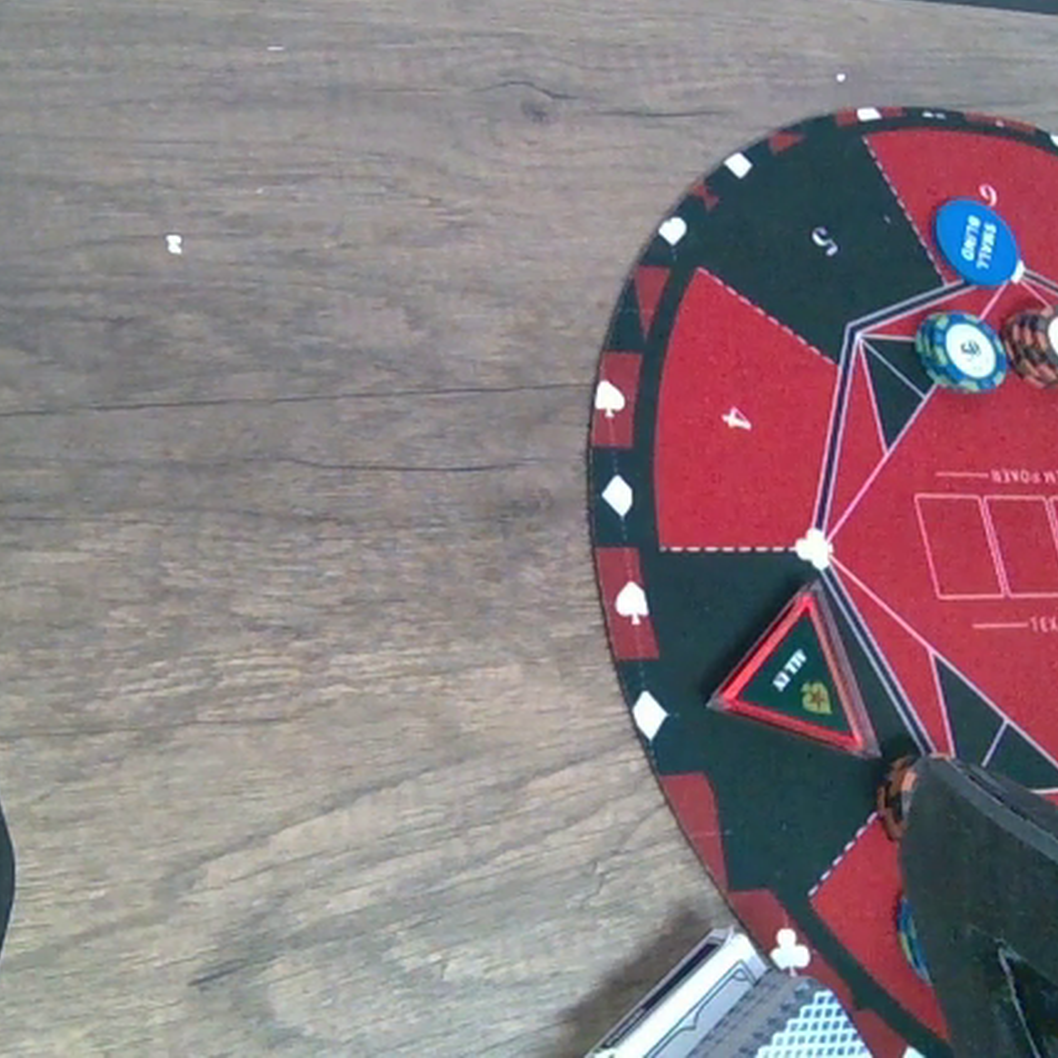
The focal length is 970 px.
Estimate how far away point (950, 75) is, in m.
0.529
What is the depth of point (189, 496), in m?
0.339
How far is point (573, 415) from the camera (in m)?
0.392
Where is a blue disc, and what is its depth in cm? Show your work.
Pixel: (977, 241)
Edge pixels: (952, 201), (1001, 284)
Span in the image = √((1001 − 952)² + (284 − 201)²) = 96 px
Real span ≈ 4.9 cm
Distance from the camera = focal length × real span / span in the image = 970 × 4.9 / 96 = 49.5 cm
